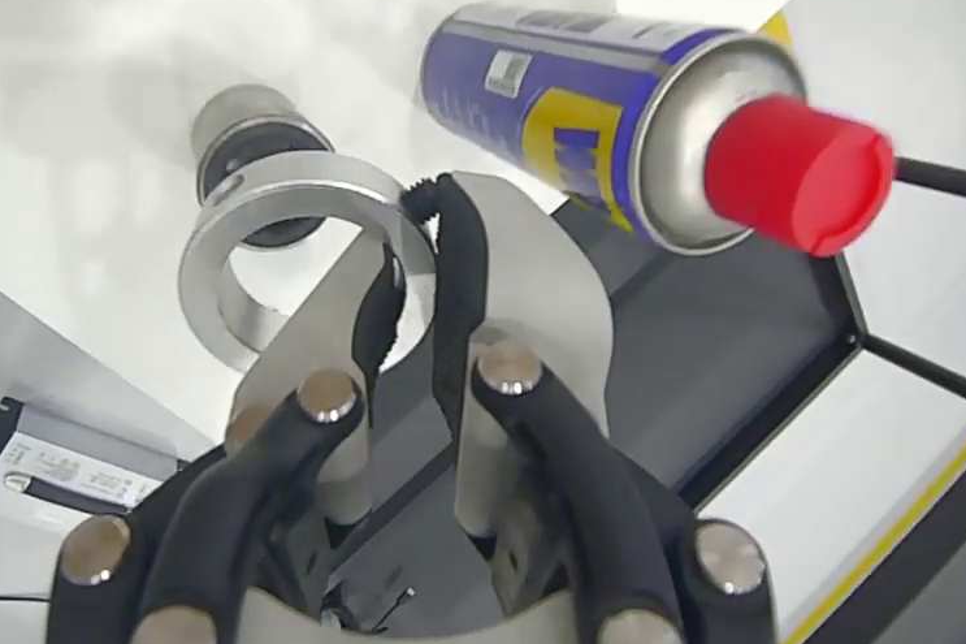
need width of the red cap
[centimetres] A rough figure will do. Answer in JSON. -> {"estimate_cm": 4}
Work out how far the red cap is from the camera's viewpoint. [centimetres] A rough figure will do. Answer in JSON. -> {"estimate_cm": 13}
